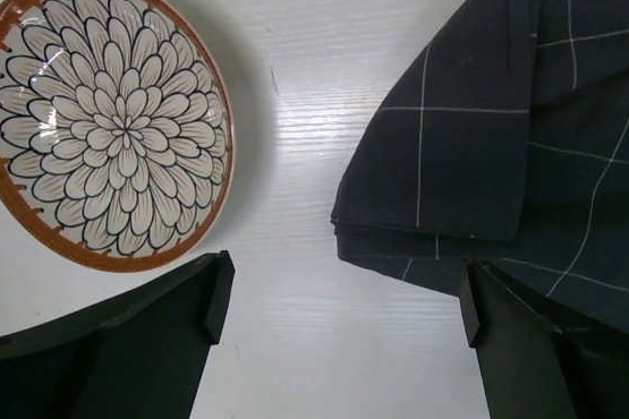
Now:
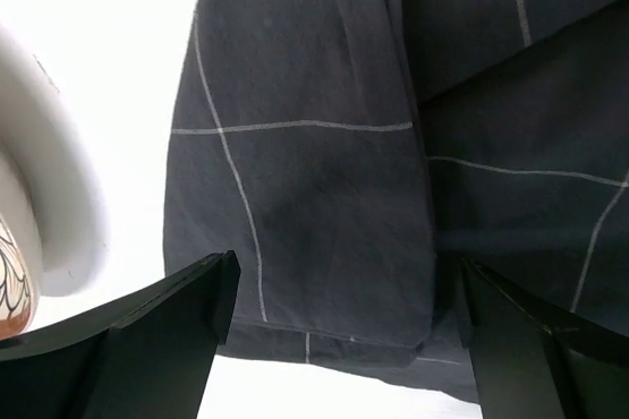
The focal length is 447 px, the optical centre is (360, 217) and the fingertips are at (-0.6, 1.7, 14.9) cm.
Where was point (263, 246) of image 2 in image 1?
[425, 180]
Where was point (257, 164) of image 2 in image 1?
[437, 134]
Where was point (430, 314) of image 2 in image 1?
[518, 221]
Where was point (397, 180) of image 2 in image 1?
[513, 142]
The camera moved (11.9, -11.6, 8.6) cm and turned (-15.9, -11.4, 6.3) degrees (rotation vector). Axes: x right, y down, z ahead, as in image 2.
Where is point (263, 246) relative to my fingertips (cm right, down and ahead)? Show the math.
Match in image 1: (425, 180)
Lens distortion: small
Without the rotation = (425, 180) rotated by (15.9, 11.4, -6.3) degrees = (516, 30)
Disparity in x = 516 − 263 = 253 px
Pixels from centre = 516 − 360 = 156 px
Depth = (focal length × move right − pixels from centre × move ahead) / disparity = (447 × 11.9 − 156 × 8.6) / 253 = (5319.3 − 1341.6) / 253 = 3977.7 / 253 = 15.7 cm
Right of the camera = (x − centre x) × depth / focal length = (263 − 360) × 15.7 / 447 = -3.4 cm
Down from the camera = (y − centre y) × depth / focal length = (246 − 217) × 15.7 / 447 = 1.0 cm
From the fingertips = (right, down, depth) − fingertips = (-3.4, 1.0, 15.7) − (-0.6, 1.7, 14.9) = (-2.8, -0.7, 0.8) cm
Between the fingers? maybe
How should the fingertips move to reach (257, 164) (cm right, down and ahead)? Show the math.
Match in image 1: (437, 134)
Lens distortion: small
Without the rotation = (437, 134) rotated by (15.9, 11.4, -6.3) degrees = (528, -30)
Disparity in x = 528 − 257 = 271 px
Pixels from centre = 528 − 360 = 168 px
Depth = (focal length × move right − pixels from centre × move ahead) / disparity = (447 × 11.9 − 168 × 8.6) / 271 = (5319.3 − 1444.8) / 271 = 3874.5 / 271 = 14.3 cm
Right of the camera = (x − centre x) × depth / focal length = (257 − 360) × 14.3 / 447 = -3.3 cm
Down from the camera = (y − centre y) × depth / focal length = (164 − 217) × 14.3 / 447 = -1.7 cm
From the fingertips = (right, down, depth) − fingertips = (-3.3, -1.7, 14.3) − (-0.6, 1.7, 14.9) = (-2.7, -3.4, -0.6) cm
Between the fingers? no
